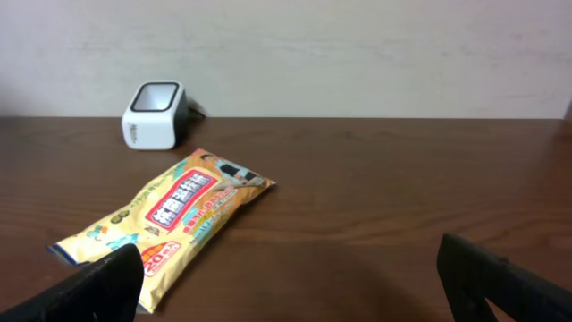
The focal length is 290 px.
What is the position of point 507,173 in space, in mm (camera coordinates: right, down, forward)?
(332, 20, 426)

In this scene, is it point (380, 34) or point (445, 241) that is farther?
point (380, 34)

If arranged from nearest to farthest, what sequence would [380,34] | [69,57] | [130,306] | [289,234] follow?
[130,306] → [289,234] → [380,34] → [69,57]

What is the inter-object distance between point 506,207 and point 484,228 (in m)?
0.06

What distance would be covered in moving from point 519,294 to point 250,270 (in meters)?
0.25

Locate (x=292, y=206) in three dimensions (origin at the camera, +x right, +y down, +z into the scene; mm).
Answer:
(12, 59, 369)

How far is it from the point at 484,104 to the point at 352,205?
1.346 feet

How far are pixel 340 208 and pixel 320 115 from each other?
284 mm

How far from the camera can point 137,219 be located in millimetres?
300

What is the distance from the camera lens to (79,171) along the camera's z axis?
1.459ft

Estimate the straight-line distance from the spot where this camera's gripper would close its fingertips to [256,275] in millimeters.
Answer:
205

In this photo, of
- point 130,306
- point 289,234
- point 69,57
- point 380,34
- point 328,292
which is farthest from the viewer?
point 69,57

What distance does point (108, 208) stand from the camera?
0.37 m

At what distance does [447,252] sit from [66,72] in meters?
0.72

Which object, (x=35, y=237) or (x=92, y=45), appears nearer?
(x=35, y=237)

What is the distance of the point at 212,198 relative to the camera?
319 millimetres

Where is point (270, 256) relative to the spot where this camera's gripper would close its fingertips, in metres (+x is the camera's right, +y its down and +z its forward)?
(-0.013, 0.066, 0.208)

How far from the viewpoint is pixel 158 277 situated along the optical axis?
0.823ft

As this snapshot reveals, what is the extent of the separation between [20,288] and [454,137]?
0.63 metres

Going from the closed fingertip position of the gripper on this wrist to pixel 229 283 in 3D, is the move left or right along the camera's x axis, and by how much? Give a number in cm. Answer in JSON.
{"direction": "left", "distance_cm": 5.1}

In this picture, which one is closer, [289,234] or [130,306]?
[130,306]

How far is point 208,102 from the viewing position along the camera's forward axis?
59.9 centimetres

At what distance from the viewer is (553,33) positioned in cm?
50.3

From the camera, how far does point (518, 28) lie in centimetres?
50.0

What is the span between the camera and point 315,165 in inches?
17.70

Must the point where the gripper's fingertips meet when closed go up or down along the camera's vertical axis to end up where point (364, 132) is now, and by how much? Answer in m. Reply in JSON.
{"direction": "up", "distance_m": 0.086}

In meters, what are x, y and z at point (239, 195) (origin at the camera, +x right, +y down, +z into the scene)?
(-0.050, 0.041, 0.335)
